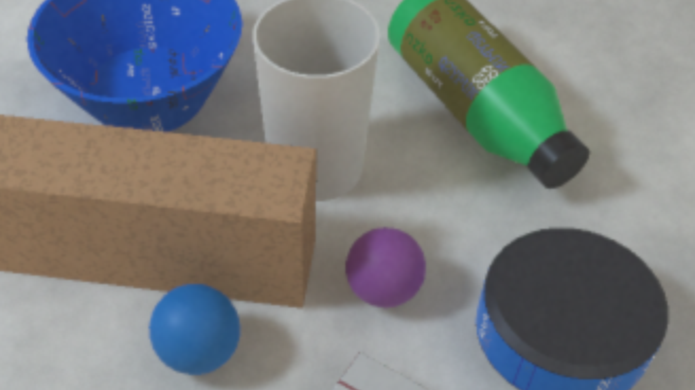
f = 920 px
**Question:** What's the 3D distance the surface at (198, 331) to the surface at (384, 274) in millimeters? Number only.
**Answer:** 92

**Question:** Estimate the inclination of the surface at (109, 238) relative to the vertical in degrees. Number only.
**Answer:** 0

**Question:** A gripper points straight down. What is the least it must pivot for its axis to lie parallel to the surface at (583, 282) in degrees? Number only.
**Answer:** 90

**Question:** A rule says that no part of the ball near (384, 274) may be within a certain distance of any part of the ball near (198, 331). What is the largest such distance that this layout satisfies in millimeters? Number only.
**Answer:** 57

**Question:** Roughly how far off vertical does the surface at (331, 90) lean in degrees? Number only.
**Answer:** 3

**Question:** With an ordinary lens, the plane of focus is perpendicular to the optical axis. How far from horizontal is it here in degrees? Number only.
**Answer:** 40

